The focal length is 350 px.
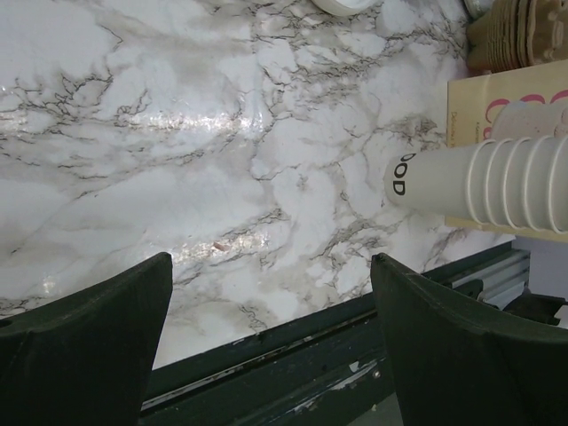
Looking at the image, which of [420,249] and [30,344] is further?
[420,249]

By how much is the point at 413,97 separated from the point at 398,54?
0.06m

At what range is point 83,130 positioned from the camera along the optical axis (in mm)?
233

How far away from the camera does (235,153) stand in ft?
0.99

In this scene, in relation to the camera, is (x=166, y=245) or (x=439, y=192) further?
(x=439, y=192)

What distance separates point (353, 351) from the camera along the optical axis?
0.43 meters

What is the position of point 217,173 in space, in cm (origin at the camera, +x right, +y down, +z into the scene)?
(-5.8, -3.7, 29.5)

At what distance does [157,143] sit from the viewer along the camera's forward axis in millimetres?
263

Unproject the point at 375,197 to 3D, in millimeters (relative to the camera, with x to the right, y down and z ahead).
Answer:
(108, -24, 421)

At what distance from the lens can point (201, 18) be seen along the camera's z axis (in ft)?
0.90

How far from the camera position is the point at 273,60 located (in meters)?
0.32

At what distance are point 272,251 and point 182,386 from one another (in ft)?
0.47

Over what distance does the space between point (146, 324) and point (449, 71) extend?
525mm

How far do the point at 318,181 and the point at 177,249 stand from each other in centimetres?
15.9

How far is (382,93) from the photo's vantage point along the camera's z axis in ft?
1.34

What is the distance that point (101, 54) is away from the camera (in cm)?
23.5

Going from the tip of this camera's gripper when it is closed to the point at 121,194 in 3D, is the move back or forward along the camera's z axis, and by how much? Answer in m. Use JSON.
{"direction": "forward", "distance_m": 0.102}

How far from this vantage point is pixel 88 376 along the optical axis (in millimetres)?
86

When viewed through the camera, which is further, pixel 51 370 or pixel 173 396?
pixel 173 396

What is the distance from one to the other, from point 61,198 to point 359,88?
0.31 metres

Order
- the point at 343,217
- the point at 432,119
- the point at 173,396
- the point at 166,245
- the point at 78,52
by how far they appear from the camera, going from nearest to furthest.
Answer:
the point at 78,52
the point at 166,245
the point at 173,396
the point at 343,217
the point at 432,119

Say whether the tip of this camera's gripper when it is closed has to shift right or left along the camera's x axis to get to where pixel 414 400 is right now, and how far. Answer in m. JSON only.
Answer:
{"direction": "right", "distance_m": 0.044}

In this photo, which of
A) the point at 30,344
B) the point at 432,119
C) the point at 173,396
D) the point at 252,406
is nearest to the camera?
the point at 30,344

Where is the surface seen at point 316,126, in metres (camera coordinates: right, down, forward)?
(0.031, -0.093, 0.355)

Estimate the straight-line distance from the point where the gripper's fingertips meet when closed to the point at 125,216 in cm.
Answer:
15.5

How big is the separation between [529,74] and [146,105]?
0.43 metres

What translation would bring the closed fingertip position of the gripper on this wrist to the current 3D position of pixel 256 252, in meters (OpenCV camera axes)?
(-0.022, 0.014, 0.177)
